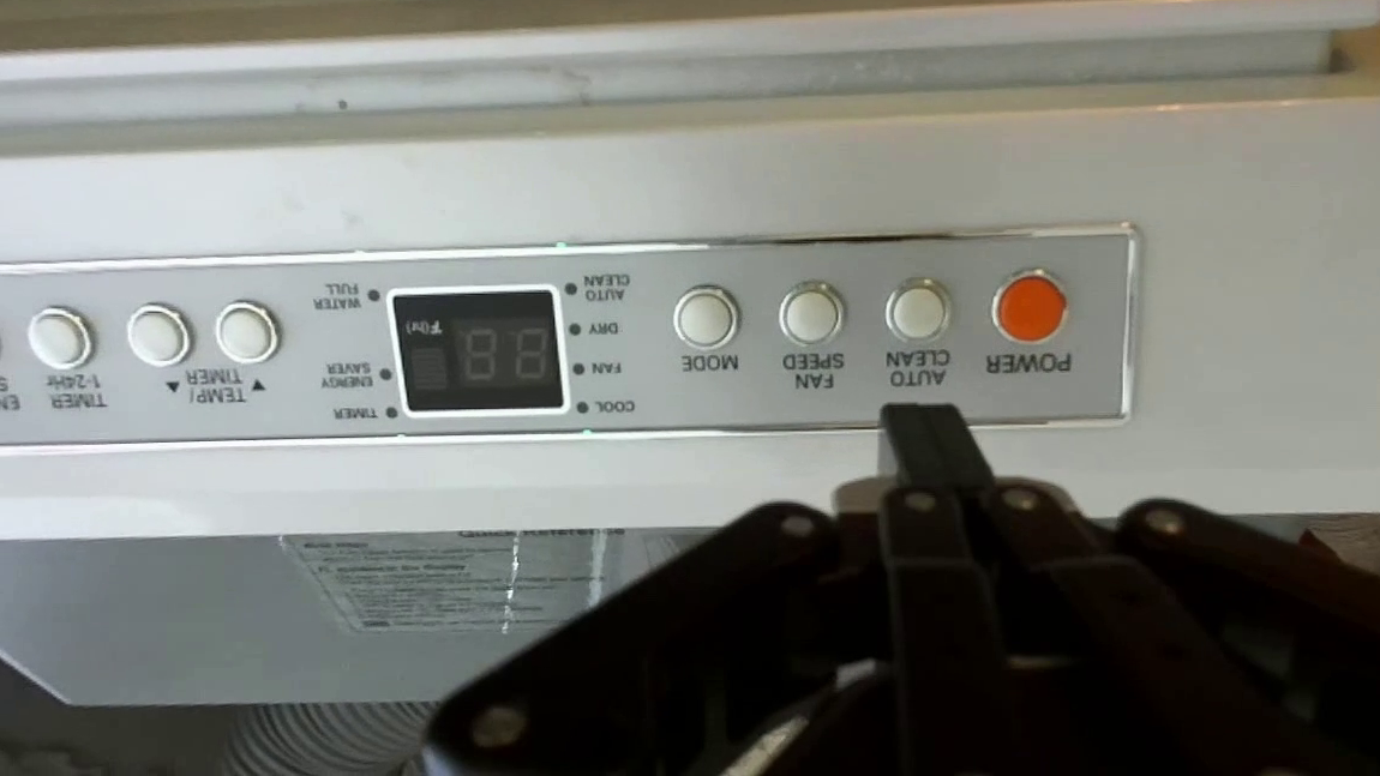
### Return the name of the smaller real object: the orange-red button near (1031, 300) or the dark display near (477, 336).
orange-red button

### Which direction, right or left, gets the orange-red button near (1031, 300) over to the dark display near (477, 336)?
left

